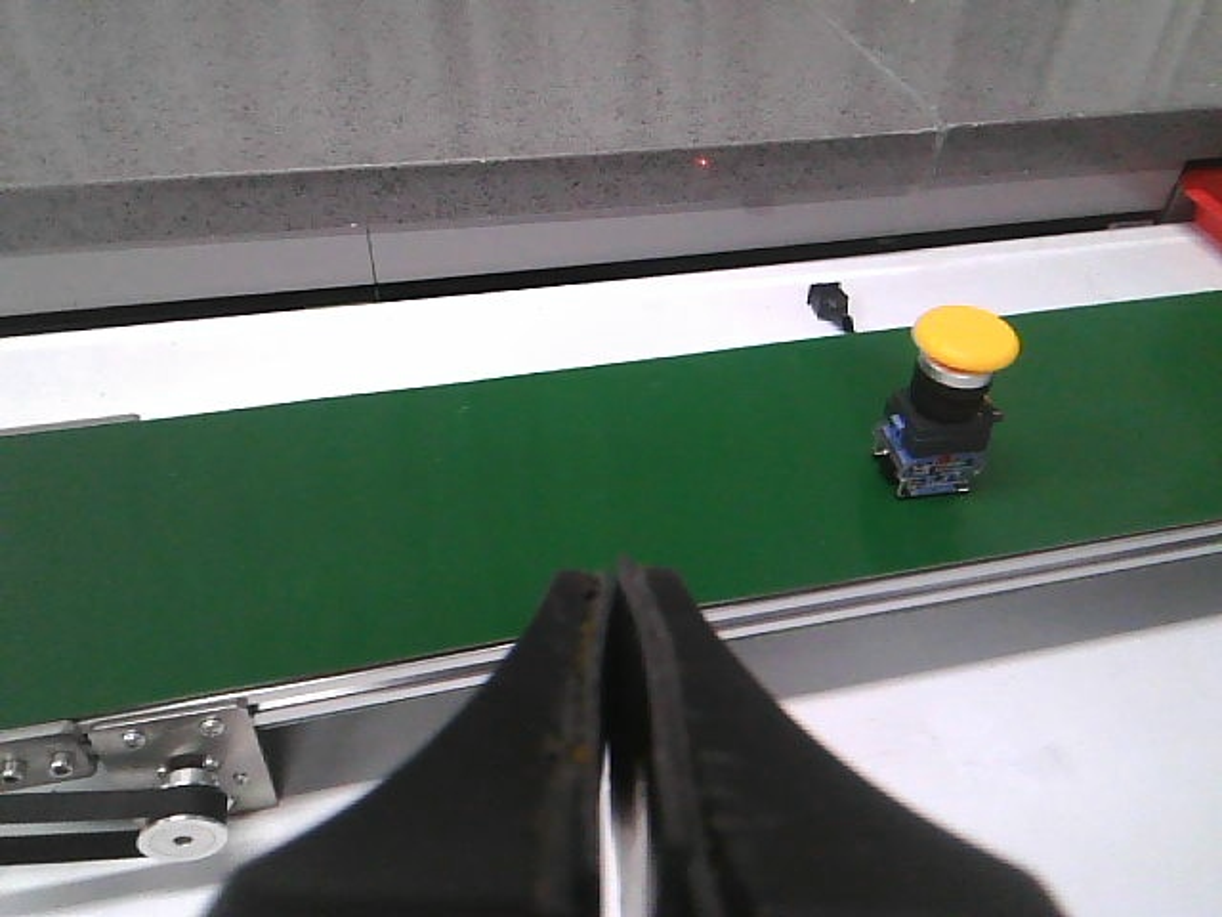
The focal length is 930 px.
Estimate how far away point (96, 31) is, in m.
0.687
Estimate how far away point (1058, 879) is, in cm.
34.2
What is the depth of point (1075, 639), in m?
0.423
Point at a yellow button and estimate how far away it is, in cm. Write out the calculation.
Pixel: (965, 339)
Opposite edges: (913, 334), (1019, 343)
Size in the image = sqrt((1019 - 913)^2 + (343 - 334)^2) = 106 px
Actual size ≈ 3.8 cm
Depth = focal length * actual size / size in the image = 930 * 3.8 / 106 = 33.3 cm
